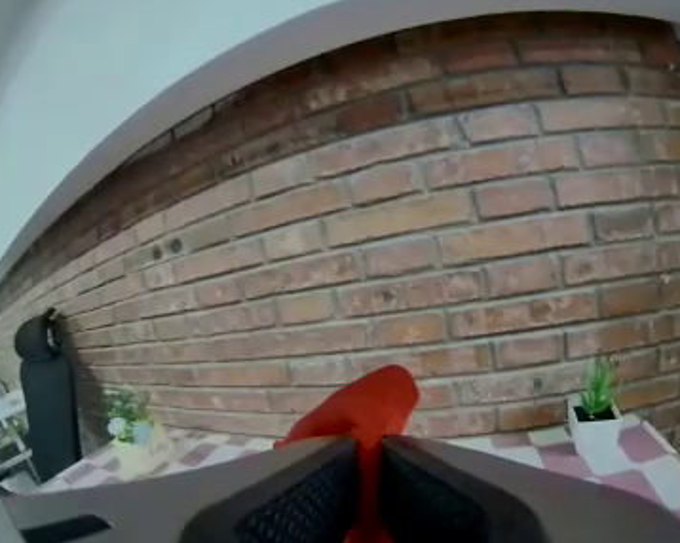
Tell me: point (257, 411) or the brown brick wall @ (496, 238), which is nearer the camera? Use a full sentence.
Depth-wise, of point (257, 411) and the brown brick wall @ (496, 238), the nearer is the brown brick wall @ (496, 238).

Give the depth of point (367, 460) relative to the camera. (Unit: metres) Use a full sentence.
From where the picture was taken, point (367, 460) is about 0.096 m away.

i need the depth for point (295, 76)
(Unit: metres) Use a full sentence.
Point (295, 76) appears at a camera distance of 0.473 m.

I need to know: is point (591, 149) nearer the camera than point (287, 481) is?
No

Between point (584, 188) and point (263, 280), what's closest to the camera? Use a full sentence.
Weighing point (584, 188) against point (263, 280) for camera distance, the nearer is point (584, 188).

